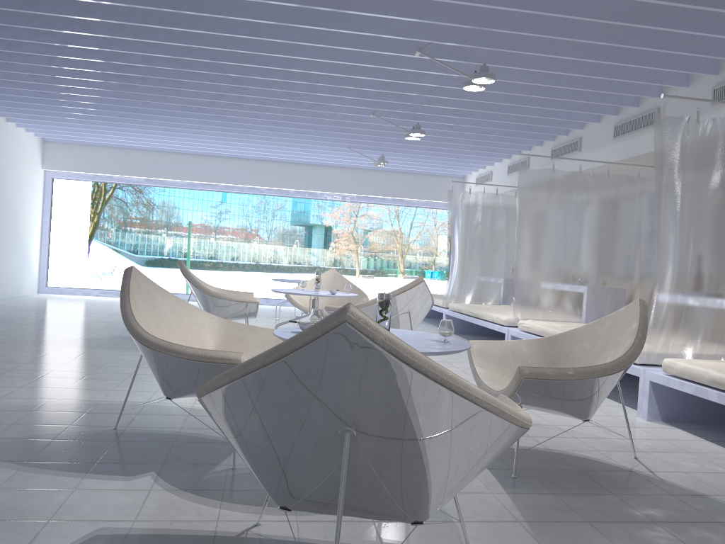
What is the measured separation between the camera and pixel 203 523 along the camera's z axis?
1954 millimetres

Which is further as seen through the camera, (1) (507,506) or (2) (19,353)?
(2) (19,353)

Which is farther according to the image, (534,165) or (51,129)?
(51,129)

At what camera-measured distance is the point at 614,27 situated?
4321 mm

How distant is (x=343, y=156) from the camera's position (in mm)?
9685

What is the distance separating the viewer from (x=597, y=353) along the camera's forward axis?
301 cm

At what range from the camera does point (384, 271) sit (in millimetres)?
12726

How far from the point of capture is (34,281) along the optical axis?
32.9 feet

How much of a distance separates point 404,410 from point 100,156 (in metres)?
10.1

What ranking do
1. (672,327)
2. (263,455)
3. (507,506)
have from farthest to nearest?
(672,327), (507,506), (263,455)

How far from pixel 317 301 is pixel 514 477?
3.55m

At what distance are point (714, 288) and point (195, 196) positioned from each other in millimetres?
10002

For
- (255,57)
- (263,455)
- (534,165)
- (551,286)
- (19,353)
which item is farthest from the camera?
(534,165)

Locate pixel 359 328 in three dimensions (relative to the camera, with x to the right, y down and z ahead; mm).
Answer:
(-6, 111, 1242)

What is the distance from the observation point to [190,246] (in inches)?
478

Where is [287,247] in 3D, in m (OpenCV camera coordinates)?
(-1.48, -0.48, 12.43)

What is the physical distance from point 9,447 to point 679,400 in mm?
3582

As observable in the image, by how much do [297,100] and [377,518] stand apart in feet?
18.0

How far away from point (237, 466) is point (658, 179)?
300 centimetres

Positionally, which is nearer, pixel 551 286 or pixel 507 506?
pixel 507 506

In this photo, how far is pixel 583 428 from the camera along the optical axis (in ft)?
11.5

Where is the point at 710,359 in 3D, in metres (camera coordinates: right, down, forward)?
(2.17, 0.54, 3.91)

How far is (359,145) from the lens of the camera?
9007 mm
